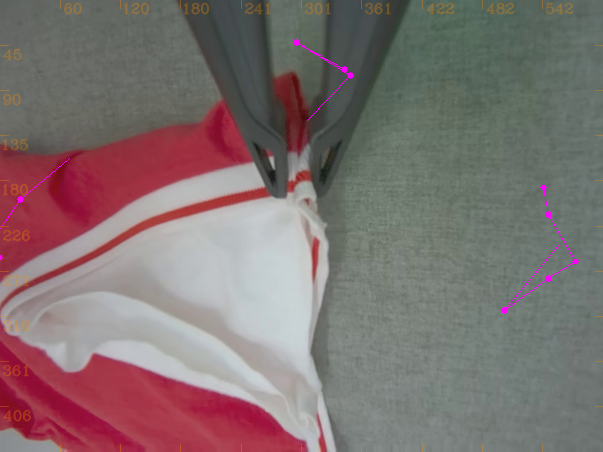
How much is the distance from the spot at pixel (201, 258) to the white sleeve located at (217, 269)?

0.008 meters

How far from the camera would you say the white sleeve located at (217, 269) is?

0.123 meters

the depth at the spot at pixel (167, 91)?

0.121 meters

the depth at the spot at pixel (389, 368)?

0.122 meters

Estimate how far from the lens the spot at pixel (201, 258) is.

0.124 meters

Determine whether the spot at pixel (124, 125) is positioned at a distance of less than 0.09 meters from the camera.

nope

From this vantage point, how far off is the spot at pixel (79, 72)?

0.129 meters

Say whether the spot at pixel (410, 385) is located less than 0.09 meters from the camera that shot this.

nope

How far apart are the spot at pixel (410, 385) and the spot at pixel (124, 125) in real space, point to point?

0.158 meters

